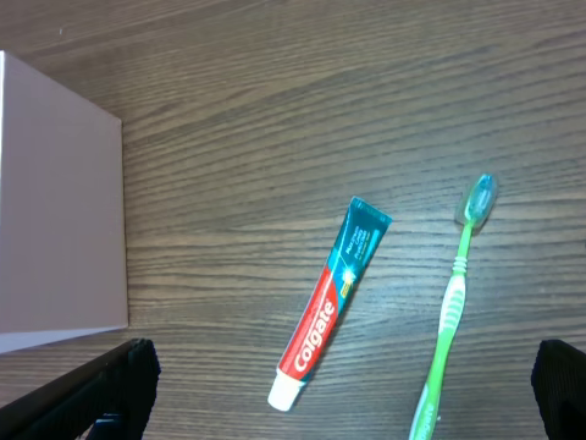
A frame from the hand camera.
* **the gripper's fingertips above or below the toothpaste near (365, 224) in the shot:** below
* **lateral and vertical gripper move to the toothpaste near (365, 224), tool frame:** 1.7 centimeters right, 4.4 centimeters down
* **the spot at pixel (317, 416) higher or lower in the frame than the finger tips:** lower
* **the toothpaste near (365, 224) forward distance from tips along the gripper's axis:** 17.2 centimeters
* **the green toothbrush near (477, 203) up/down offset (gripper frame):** 2.4 centimeters down
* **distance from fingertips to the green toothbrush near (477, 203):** 18.2 centimeters
